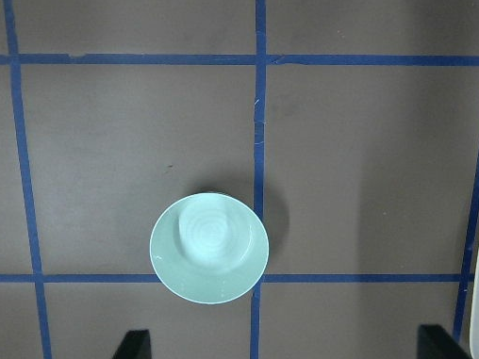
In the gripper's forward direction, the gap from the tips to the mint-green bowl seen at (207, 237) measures 32 centimetres.
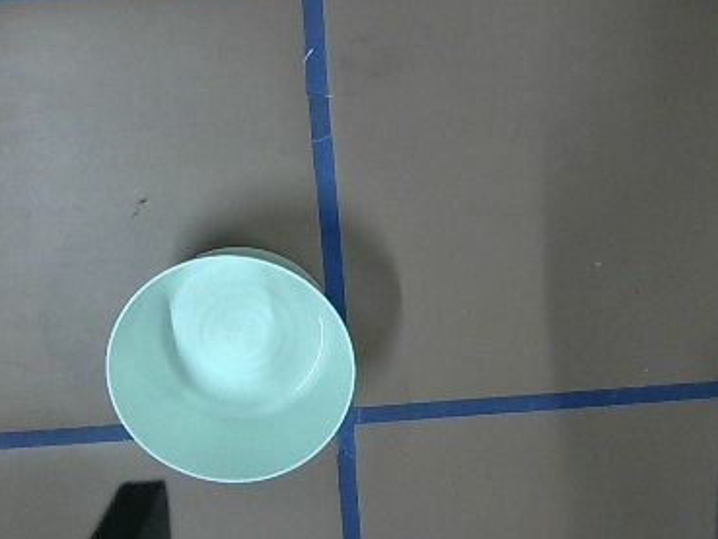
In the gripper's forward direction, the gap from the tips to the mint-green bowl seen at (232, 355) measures 31 centimetres.
